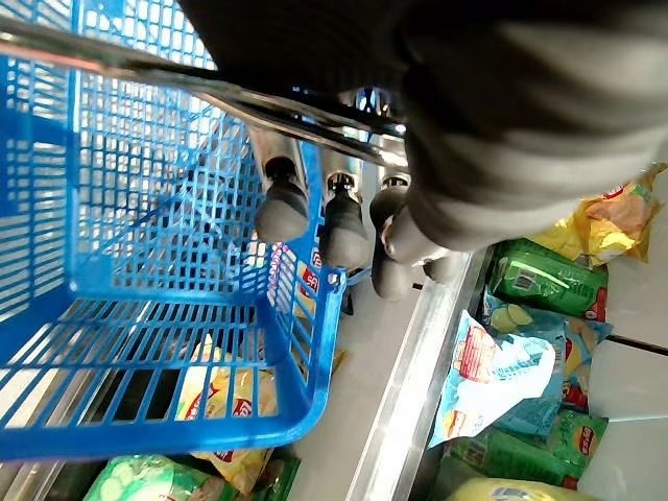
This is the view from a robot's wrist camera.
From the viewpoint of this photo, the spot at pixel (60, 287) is 33.2 cm away.
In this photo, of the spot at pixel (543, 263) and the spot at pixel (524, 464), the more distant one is the spot at pixel (543, 263).
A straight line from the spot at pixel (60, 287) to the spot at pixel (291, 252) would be 23.6 cm long.
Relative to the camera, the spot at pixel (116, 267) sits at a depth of 36.3 cm.
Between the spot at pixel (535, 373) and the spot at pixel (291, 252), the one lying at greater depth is the spot at pixel (535, 373).
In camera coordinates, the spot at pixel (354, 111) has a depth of 9.6 cm.
